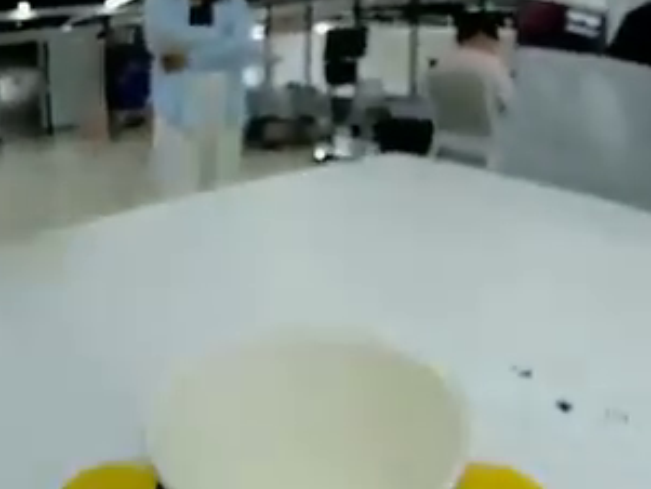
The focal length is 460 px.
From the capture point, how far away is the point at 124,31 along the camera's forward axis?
4.95 metres

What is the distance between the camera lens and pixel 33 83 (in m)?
4.70

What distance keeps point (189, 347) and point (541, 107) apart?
2.516ft

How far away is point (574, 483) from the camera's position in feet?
0.53

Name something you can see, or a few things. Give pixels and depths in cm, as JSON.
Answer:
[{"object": "paper cup", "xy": [308, 459], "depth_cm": 8.5}]

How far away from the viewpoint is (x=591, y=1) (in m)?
3.66

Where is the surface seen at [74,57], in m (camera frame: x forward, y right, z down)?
(4.900, -3.167, -2.442)

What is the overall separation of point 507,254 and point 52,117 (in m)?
6.08

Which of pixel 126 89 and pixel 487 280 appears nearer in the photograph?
pixel 487 280

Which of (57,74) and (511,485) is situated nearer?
(511,485)

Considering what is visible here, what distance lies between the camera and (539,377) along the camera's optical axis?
240 mm

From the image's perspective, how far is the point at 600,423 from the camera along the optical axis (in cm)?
19.8

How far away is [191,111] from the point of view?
5.548 feet

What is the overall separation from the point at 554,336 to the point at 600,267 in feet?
0.57

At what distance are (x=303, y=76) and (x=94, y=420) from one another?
5.44 meters

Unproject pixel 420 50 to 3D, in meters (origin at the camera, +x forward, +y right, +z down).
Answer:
(5.049, 1.152, -2.300)

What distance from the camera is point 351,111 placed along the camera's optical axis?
16.376ft

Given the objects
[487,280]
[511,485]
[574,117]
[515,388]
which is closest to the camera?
[511,485]
